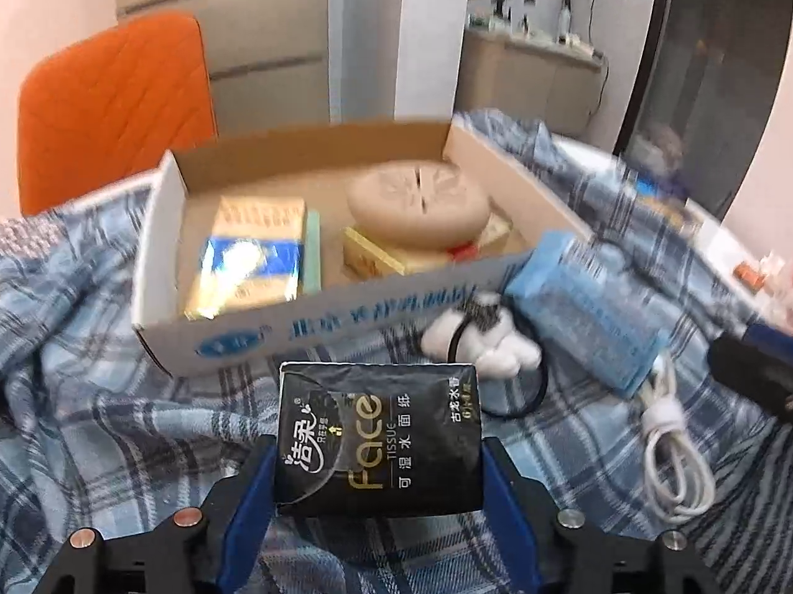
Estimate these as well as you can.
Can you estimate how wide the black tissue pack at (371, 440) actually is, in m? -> 0.061 m
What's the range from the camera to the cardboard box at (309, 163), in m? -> 0.279 m
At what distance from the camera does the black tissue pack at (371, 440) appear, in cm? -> 10.8 cm
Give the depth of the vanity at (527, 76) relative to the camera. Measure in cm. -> 109.4 cm
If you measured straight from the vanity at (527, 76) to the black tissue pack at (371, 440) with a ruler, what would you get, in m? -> 1.541 m
